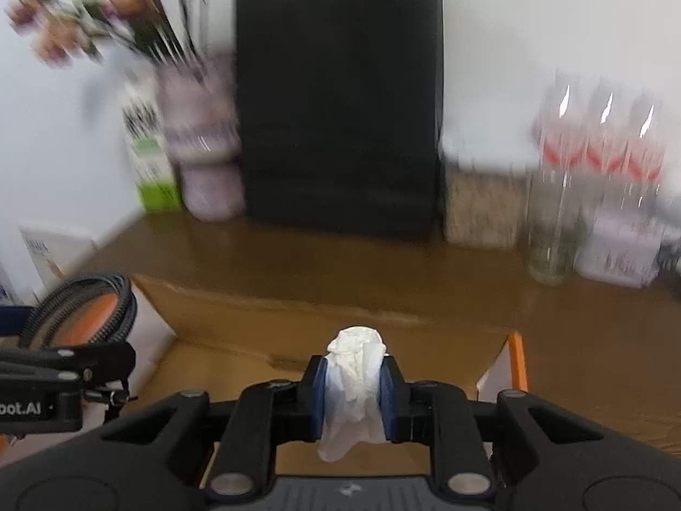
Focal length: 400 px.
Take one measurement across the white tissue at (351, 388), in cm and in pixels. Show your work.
Physical size ≈ 4.2 cm
Edges: (351, 447), (352, 327)
Size in the image = √((352 - 351)² + (447 - 327)²) = 120 px
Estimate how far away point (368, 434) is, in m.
0.128
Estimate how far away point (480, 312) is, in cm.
39.4
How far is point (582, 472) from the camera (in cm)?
5.3
